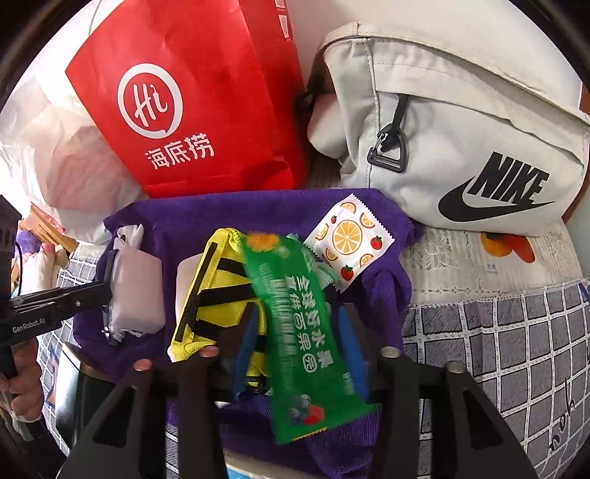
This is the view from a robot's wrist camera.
For my depth test, please say which of pixel [440, 227] and pixel [422, 105] is the farther object.
Answer:
pixel [440, 227]
Give the depth of pixel [276, 302] relative to the camera. Round it.
Answer:
5 inches
Can you tell if pixel [303, 63] is closer to the camera than pixel [487, 330]? Reply YES or NO.
Answer:
NO
Can you estimate how far pixel [422, 105] is from pixel [303, 63]? Round it.
Answer:
6 inches
